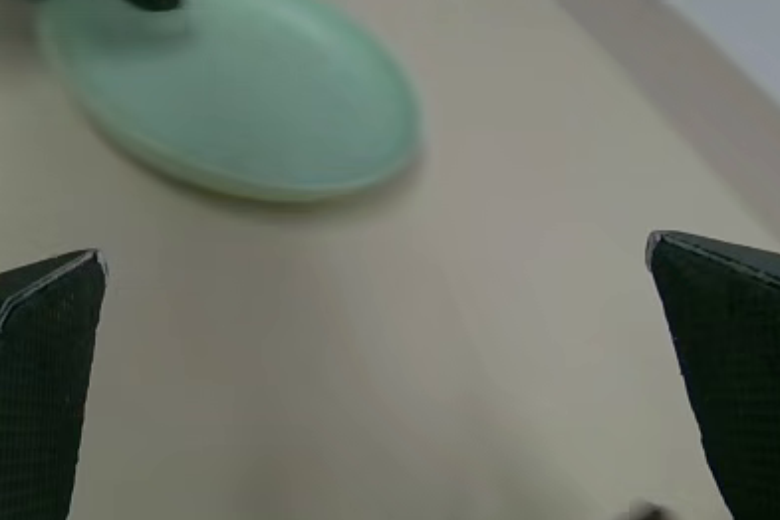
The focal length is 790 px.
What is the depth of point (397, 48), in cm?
50.5
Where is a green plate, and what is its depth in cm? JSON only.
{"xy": [253, 92], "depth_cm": 40.3}
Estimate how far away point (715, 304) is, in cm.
8.7
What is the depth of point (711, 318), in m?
0.088
